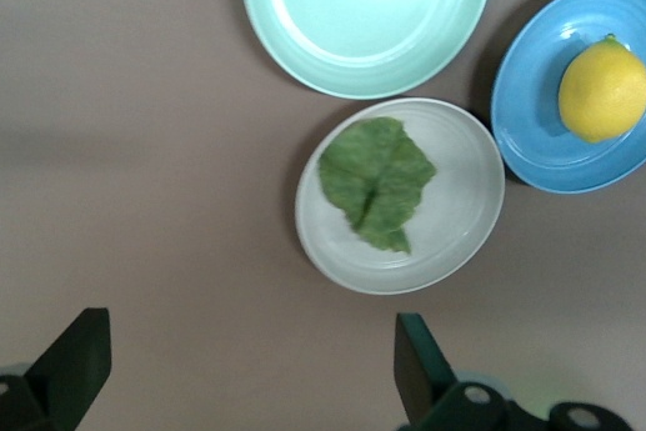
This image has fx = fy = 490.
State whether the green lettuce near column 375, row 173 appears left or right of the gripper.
right
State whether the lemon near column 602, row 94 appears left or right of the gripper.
right
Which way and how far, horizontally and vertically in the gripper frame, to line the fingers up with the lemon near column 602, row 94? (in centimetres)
27.1 centimetres right; 9.0 centimetres up
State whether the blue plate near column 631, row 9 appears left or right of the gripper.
right
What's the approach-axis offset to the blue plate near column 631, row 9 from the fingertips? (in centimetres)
26.7 centimetres
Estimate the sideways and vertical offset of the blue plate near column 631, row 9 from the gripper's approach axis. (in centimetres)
31.1 centimetres right; 16.4 centimetres up
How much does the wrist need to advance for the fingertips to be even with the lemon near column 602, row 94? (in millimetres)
238 millimetres
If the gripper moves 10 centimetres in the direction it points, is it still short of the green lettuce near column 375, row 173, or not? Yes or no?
yes
